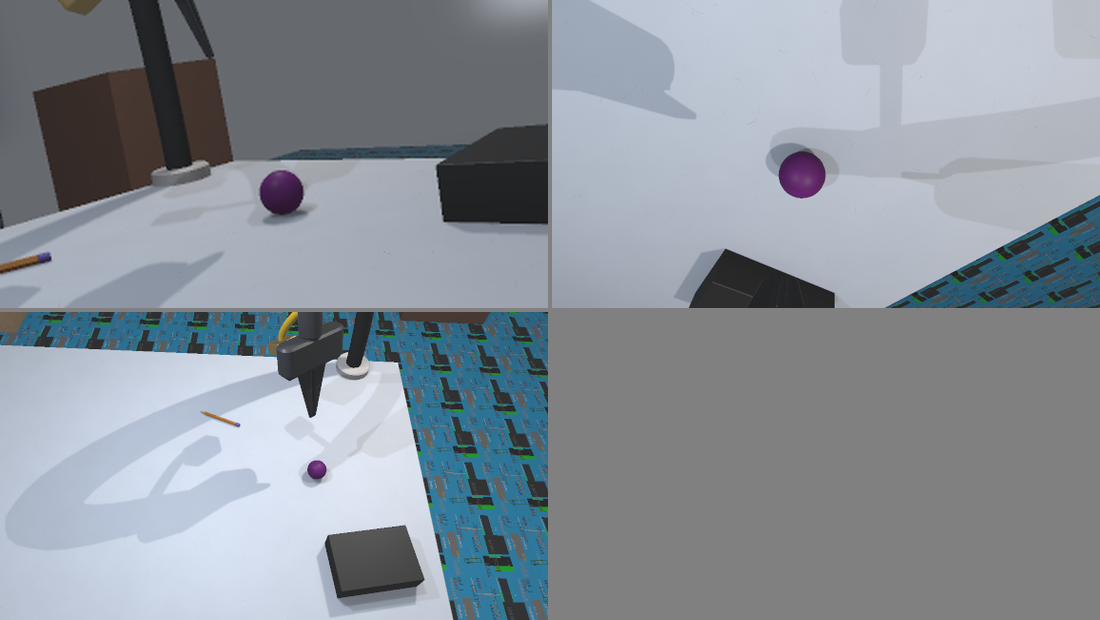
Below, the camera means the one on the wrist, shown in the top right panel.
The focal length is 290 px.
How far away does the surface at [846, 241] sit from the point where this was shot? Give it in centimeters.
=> The surface at [846, 241] sits 34.1 centimetres from the camera.
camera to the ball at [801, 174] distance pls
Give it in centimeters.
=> In camera coordinates, the ball at [801, 174] has a depth of 24.2 centimetres.
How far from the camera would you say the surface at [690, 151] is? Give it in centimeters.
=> The surface at [690, 151] appears at a camera distance of 27.9 centimetres.
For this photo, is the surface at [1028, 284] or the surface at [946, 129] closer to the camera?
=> Of the two, the surface at [1028, 284] and the surface at [946, 129], the one nearest the camera is the surface at [946, 129].
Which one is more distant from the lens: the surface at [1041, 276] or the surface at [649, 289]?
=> Of the surface at [1041, 276] and the surface at [649, 289], the one sitting further away is the surface at [1041, 276].
